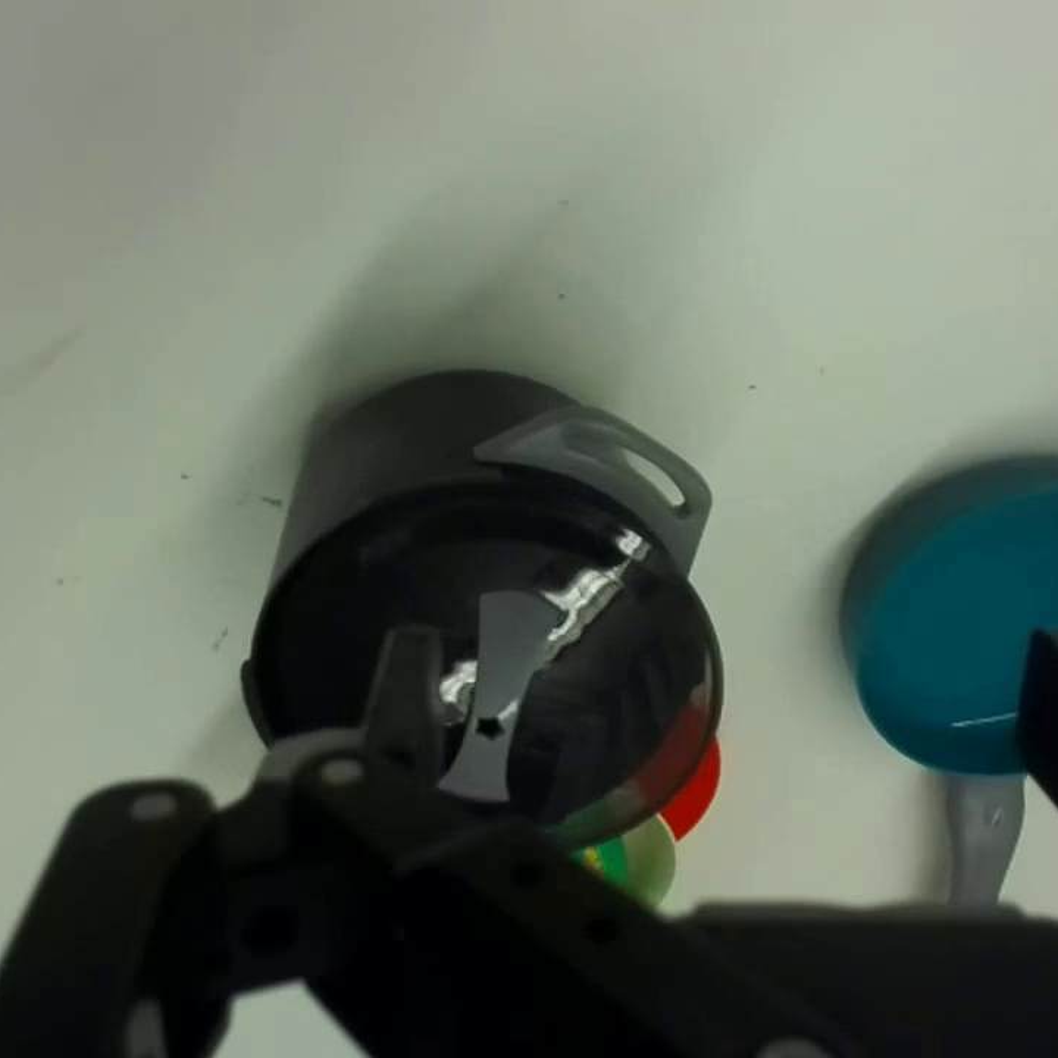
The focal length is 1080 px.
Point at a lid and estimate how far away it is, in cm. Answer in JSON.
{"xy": [513, 563], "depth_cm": 25.7}
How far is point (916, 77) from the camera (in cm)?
29.0
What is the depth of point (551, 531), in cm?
25.5
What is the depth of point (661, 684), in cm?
28.0
